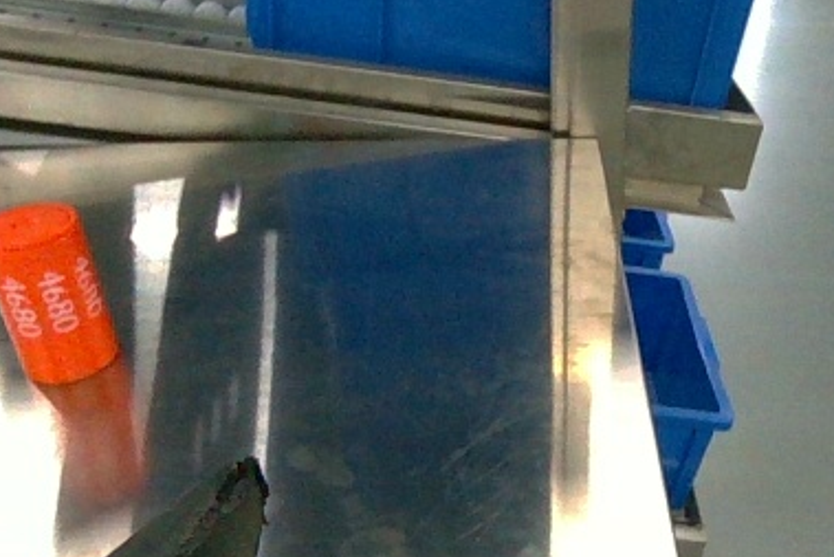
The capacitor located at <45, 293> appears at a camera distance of 43.2 cm.
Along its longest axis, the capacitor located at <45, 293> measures 9.5 cm.
